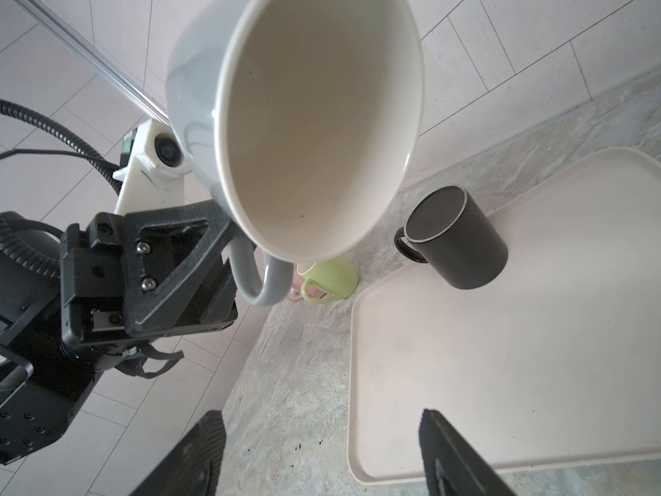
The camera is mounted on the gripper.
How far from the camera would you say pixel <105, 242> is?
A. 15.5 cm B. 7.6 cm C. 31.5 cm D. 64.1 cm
A.
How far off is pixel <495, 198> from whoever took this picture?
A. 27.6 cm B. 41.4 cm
B.
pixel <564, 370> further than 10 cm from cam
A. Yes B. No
A.
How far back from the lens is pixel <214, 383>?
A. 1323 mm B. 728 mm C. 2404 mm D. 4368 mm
B.
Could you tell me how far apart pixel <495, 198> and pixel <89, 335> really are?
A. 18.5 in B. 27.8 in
A.
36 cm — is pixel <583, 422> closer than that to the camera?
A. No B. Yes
B.
